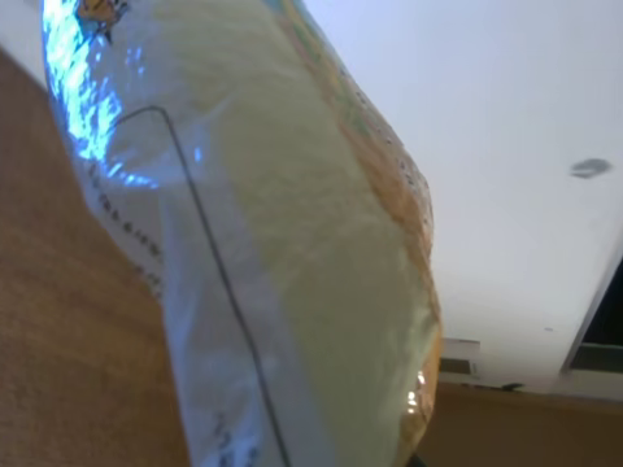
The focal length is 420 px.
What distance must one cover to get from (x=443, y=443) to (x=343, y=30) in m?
0.679

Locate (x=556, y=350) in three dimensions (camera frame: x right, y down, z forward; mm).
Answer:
(306, 147, 509)

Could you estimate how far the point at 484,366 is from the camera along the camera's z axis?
1.942ft

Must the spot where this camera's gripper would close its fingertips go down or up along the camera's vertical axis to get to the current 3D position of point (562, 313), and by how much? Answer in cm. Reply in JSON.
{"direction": "down", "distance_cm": 4.9}

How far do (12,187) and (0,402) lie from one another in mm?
136

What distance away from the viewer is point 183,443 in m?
0.417

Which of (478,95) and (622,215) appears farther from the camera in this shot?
(622,215)

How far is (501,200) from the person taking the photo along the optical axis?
29.8 cm

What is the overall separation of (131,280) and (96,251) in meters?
0.043

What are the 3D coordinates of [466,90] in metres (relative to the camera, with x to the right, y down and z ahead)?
(0.085, -0.078, 0.225)

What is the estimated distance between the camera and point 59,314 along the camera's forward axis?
0.305 meters

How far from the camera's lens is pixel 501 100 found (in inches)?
8.97

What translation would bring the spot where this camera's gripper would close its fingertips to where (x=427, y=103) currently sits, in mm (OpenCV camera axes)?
(62, -108, 140)

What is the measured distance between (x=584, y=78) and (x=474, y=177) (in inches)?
3.46

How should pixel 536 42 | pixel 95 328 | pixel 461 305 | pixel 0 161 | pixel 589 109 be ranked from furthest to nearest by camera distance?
pixel 461 305
pixel 95 328
pixel 0 161
pixel 589 109
pixel 536 42

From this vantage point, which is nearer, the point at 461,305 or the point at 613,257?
the point at 613,257

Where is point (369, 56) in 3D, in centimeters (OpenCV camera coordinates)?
(3.0, -9.2, 21.6)

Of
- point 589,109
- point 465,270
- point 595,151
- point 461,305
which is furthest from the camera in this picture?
point 461,305

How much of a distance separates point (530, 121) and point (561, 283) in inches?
8.26

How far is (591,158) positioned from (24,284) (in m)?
0.374

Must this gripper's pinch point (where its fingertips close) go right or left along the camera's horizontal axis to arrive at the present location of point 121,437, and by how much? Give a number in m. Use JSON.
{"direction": "left", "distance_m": 0.159}

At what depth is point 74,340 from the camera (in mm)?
316

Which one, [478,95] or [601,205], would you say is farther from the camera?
[601,205]

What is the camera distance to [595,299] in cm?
39.2

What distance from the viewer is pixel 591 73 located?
207 mm

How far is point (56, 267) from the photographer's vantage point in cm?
30.5

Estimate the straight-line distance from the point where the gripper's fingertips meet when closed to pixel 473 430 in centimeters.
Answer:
70.6
